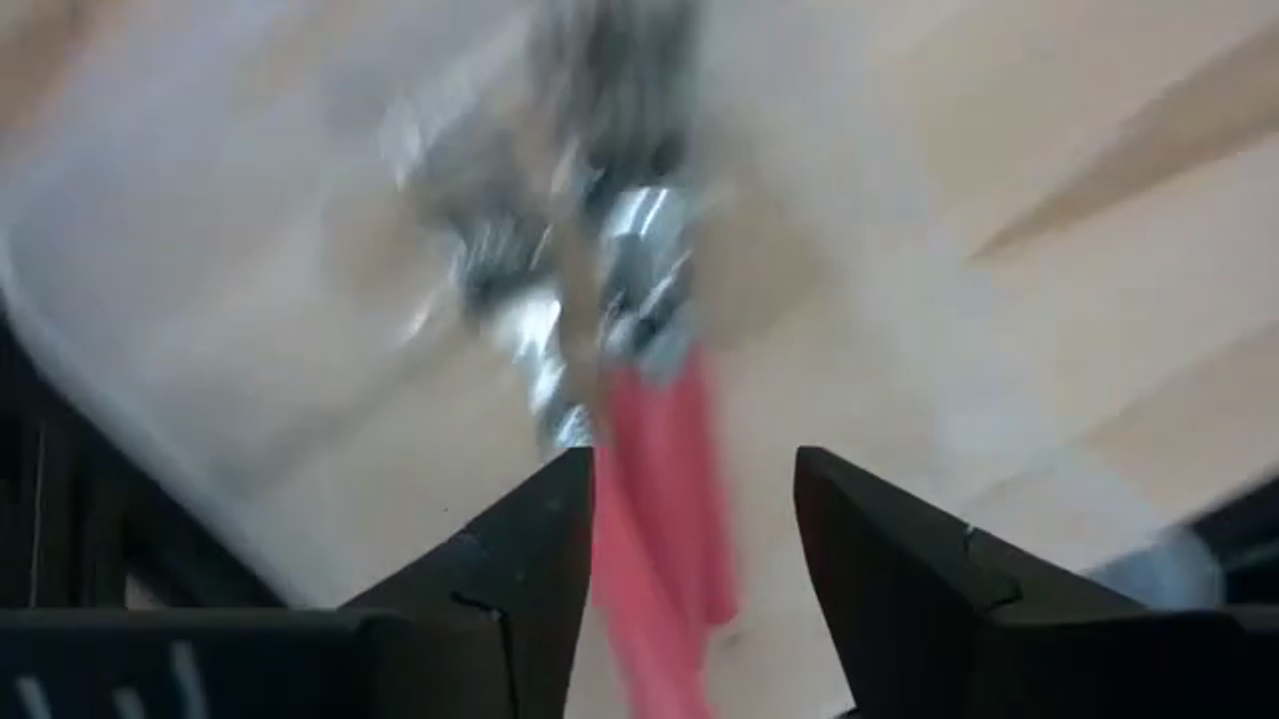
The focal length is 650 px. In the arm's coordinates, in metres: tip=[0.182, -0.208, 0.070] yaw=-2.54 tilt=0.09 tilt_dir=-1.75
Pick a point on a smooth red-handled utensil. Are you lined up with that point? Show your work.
Smooth red-handled utensil: pixel (650, 450)
Going straight down, the gripper lands at: (662, 351)
Gap right in the image ≈ -0.004 m
Gap up in the image ≈ -0.029 m
Image right, in the arm's axes = (cos(yaw), sin(yaw)) = (cos(-2.54), sin(-2.54)) = (-0.824, -0.566)
Image up, in the arm's axes = (-sin(yaw), cos(yaw)) = (0.566, -0.824)
Move = gap right × image right + gap up × image up = -0.004 × (-0.824, -0.566) + (-0.029) × (0.566, -0.824) = (-0.013, 0.026) m
Goal = tip + move = (0.182, -0.208) + (-0.013, 0.026) = (0.169, -0.182) m
Distance to move = √((-0.013)² + 0.026²) = 0.029 m
Lined up (within 0.02 m)? 0.029 ≥ 0.02, so no
